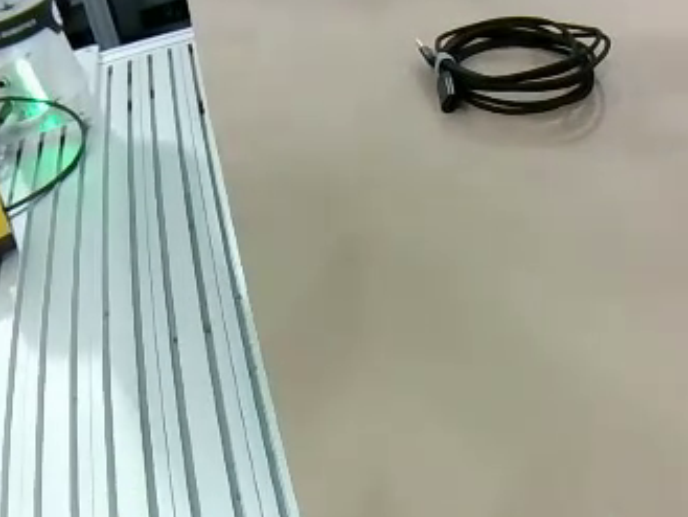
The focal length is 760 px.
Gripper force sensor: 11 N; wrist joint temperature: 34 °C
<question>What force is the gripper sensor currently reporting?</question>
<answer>The gripper force sensor is reporting 11 N.</answer>
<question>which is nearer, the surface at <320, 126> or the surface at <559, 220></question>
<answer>the surface at <559, 220></answer>
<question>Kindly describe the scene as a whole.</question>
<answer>A pale, grooved metal surface runs along the left side, with part of a whitish device and a greenish glow visible at its upper end. To the right is a broad, plain beige surface, which is mostly empty apart from a dark coiled cable near the top.</answer>
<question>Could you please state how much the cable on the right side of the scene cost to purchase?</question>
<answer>The price of the cable cannot be determined from the photo.</answer>
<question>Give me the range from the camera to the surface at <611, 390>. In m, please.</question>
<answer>0.351 metres</answer>
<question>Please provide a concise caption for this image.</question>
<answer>Coiled cable beside a grooved metal platform</answer>
